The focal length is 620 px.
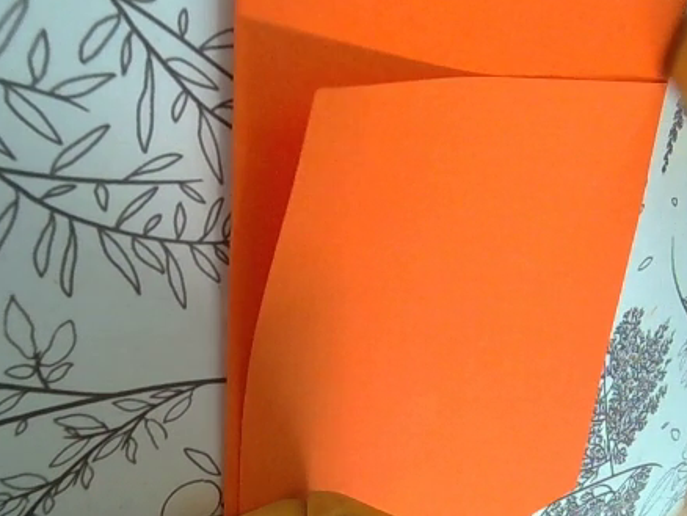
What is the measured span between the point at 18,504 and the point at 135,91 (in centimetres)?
4.5

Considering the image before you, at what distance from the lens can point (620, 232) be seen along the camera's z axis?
0.422ft

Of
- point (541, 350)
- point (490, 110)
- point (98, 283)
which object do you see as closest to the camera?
point (98, 283)

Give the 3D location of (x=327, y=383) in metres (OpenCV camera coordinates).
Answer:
(-0.002, 0.018, 0.086)

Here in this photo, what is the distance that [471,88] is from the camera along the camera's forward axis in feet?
0.293

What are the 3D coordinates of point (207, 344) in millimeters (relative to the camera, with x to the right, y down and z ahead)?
(-16, 10, 73)

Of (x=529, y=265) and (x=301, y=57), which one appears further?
(x=529, y=265)

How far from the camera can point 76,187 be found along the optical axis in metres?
0.059

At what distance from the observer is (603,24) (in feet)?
0.347

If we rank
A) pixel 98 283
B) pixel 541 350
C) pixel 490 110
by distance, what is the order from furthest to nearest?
pixel 541 350, pixel 490 110, pixel 98 283

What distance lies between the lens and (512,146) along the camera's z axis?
0.322ft

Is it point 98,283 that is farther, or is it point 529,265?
point 529,265

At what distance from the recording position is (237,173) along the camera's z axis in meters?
0.070

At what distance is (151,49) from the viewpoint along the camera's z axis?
0.060m

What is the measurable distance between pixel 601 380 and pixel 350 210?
9.3cm

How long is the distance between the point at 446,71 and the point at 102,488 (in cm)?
6.9

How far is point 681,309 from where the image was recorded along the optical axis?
16.3 cm

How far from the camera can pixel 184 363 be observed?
7.1cm

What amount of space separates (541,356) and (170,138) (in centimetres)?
8.7

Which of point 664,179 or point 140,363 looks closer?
point 140,363

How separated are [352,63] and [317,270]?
0.084ft

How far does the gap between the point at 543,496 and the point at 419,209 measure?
3.42 inches

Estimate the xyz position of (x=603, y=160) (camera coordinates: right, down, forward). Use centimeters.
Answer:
(4.7, -1.7, 11.7)
